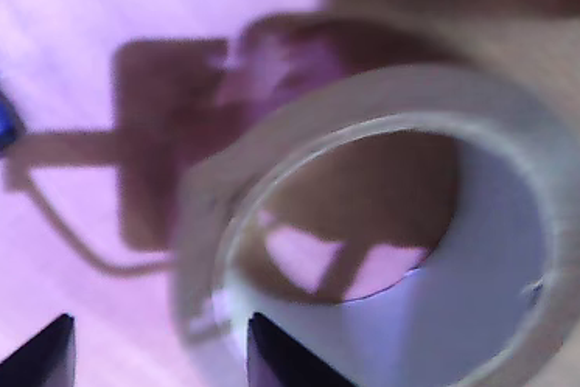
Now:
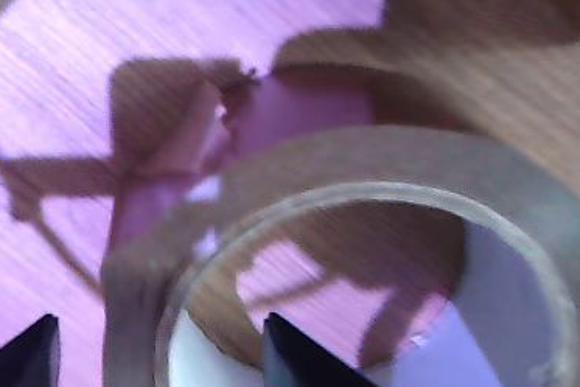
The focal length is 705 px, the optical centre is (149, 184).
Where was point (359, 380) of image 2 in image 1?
on the gripper
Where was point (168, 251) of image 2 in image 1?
[241, 166]
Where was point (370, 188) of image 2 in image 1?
[417, 120]
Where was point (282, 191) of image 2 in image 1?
[344, 119]
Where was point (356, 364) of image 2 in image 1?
[356, 293]
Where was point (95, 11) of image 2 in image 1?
out of view
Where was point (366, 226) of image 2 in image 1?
[378, 170]
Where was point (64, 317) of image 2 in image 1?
[103, 241]
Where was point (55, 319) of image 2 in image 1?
on the gripper
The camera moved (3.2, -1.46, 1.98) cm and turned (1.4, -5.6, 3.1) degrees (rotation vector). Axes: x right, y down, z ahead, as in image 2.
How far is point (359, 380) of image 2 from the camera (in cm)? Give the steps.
Same point in image 1: it moves with the camera, so can't triangulate
Estimated depth: about 10.3 cm
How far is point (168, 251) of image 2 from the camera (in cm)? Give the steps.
Same point in image 1: (241, 166)
Lens distortion: small
Without the rotation = (241, 166) rotated by (-1.4, 5.6, -3.1) degrees = (311, 176)
Disparity in x = 311 - 168 = 143 px
Pixels from centre = 311 - 149 = 162 px
Depth = (focal length * move right - pixels from centre * move ahead) / disparity = (705 * 3.2 - 162 * 1.98) / 143 = (2256 - 320.76) / 143 = 1935.24 / 143 = 13.5 cm
